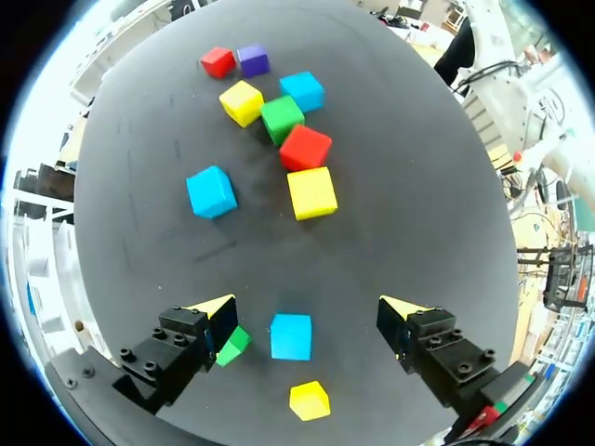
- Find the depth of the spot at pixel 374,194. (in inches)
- The depth is 6.6 inches.
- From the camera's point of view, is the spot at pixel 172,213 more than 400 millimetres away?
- no
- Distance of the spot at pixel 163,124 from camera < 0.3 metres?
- yes
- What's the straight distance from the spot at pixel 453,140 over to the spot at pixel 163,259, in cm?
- They're about 35.8 centimetres apart.
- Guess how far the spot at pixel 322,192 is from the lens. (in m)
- The camera is 0.136 metres from the spot at pixel 322,192.
